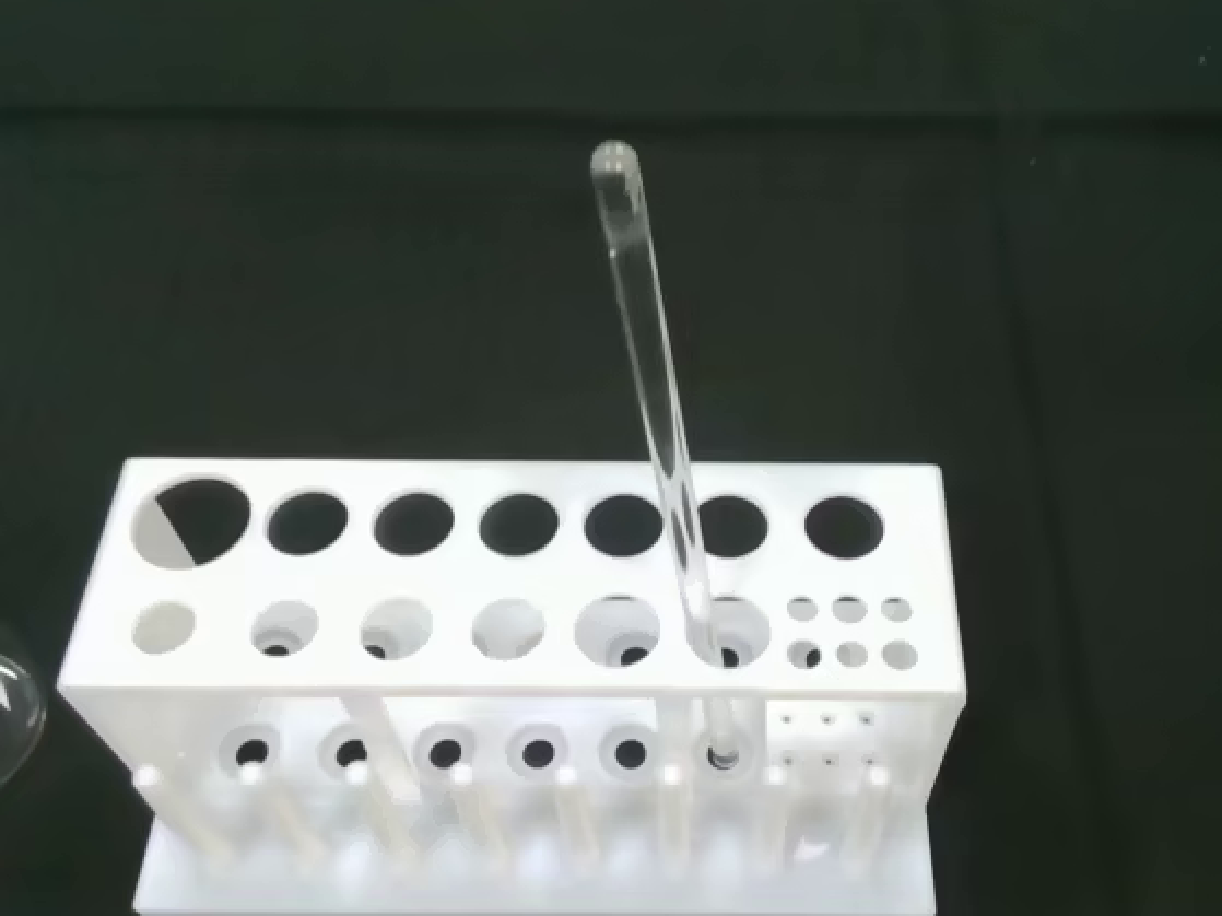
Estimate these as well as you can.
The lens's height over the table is three hundred ninety-two millimetres.
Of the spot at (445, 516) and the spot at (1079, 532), the spot at (1079, 532) is lower.
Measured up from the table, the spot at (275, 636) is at seventy-six millimetres.
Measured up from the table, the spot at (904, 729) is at fifty-nine millimetres.
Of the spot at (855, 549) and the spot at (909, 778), the spot at (855, 549) is higher.
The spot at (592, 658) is seventy-eight millimetres above the table.
